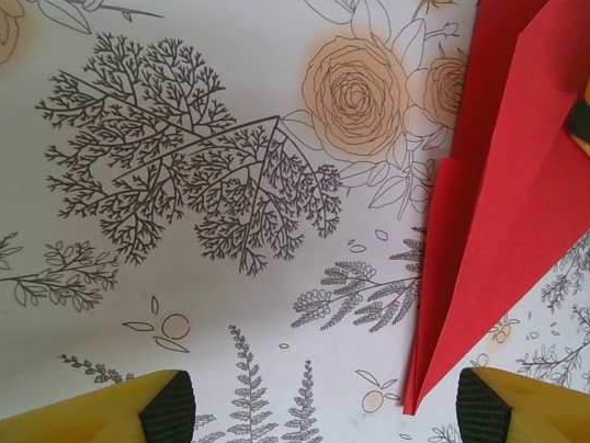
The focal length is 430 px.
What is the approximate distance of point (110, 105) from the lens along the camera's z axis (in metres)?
0.113

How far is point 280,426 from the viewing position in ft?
0.437

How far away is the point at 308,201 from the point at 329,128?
0.080 ft

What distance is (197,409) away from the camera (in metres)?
0.123

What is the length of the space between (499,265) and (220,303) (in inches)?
4.34

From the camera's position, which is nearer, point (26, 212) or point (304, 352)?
point (26, 212)

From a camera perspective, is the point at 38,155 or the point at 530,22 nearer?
the point at 38,155

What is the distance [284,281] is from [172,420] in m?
0.057

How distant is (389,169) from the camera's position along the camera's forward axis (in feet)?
0.480

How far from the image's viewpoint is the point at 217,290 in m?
0.125

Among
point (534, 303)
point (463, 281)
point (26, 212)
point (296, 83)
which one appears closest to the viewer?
point (26, 212)

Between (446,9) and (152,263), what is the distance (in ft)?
0.441

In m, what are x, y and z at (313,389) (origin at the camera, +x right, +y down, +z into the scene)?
(0.006, 0.055, 0.137)

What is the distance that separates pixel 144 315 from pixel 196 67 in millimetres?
70

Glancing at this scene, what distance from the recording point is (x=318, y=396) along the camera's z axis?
5.43 inches

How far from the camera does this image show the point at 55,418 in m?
0.072

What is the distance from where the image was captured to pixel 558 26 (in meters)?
0.153

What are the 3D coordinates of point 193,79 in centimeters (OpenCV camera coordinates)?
(-2.8, -3.9, 12.1)

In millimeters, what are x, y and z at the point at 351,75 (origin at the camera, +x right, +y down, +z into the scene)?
(19, -48, 140)

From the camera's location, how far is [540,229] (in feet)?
0.568

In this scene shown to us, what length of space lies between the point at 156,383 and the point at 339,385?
0.246 feet

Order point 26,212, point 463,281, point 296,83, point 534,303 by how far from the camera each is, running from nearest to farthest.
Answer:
point 26,212, point 296,83, point 463,281, point 534,303

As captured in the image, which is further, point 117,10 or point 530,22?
point 530,22
